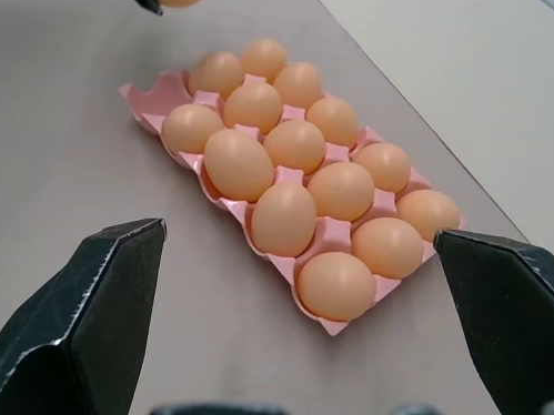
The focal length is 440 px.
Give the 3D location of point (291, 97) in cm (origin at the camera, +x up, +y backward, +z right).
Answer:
(8.6, -33.9, 1.1)

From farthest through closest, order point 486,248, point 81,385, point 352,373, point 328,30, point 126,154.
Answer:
1. point 328,30
2. point 126,154
3. point 352,373
4. point 486,248
5. point 81,385

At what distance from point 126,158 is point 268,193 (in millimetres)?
119

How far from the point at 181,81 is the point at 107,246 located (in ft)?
0.950

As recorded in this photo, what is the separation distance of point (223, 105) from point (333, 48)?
191mm

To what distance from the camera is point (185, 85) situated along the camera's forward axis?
13.50 inches

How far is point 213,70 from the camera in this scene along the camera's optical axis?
1.093ft

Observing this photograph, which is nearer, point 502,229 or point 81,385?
point 81,385

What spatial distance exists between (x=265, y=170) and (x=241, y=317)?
0.299ft

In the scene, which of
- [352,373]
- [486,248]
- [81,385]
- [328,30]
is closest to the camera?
[81,385]

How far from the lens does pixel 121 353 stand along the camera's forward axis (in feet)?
0.236

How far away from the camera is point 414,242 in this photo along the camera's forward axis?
26.2 cm

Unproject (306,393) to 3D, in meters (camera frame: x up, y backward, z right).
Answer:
(-0.099, -0.232, 0.016)

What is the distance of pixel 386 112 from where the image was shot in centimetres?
41.1

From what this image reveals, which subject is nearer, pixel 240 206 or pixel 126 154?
pixel 240 206

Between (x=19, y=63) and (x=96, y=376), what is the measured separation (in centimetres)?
38.0

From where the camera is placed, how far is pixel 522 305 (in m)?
0.071

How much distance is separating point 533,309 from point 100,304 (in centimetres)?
6.7

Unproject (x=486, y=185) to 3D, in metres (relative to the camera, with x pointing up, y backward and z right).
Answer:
(0.019, -0.372, 0.178)

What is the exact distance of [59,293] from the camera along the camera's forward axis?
0.206ft

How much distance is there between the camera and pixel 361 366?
0.248 meters

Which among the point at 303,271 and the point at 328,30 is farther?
the point at 328,30

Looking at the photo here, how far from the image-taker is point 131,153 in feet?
1.043
